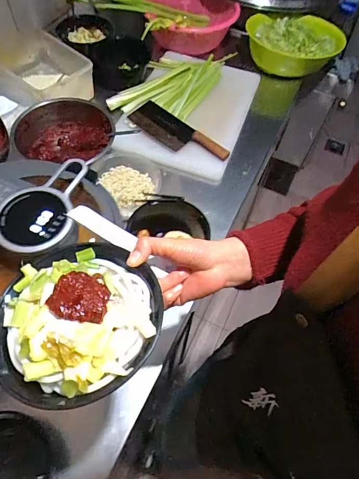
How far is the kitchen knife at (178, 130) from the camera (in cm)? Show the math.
Edge pixels: (138, 108), (222, 161)
Real span across the line of sight ≈ 26.6 cm
Span in pixels = √((222 − 138)² + (161 − 108)²) = 99 px
Focal length ≈ 340 px
Depth = focal length × real span ÷ span in pixels = 340 × 26.6 ÷ 99 = 91.4 cm
